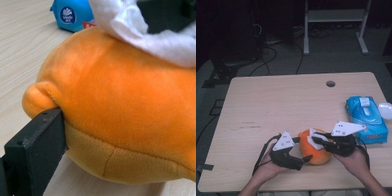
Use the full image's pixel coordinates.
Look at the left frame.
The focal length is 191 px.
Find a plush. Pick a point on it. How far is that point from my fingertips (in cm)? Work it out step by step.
Where the fingertips would meet: pixel (136, 117), depth ≈ 11.4 cm
Plush: pixel (127, 95), depth ≈ 8.1 cm
Forward = object depth − fingertip depth = 8.1 − 11.4 = -3.3 cm
Right of the fingertips ≈ -0.6 cm
Down from the fingertips ≈ -1.1 cm
Total distance = √(forward² + right² + down²) = √((-3.3)² + (-0.6)² + (-1.1)²) = 3.5 cm
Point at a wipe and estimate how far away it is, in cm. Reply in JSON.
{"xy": [162, 39], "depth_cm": 8.9}
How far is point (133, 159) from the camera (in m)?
0.087
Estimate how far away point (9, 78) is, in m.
0.250
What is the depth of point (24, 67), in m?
0.268
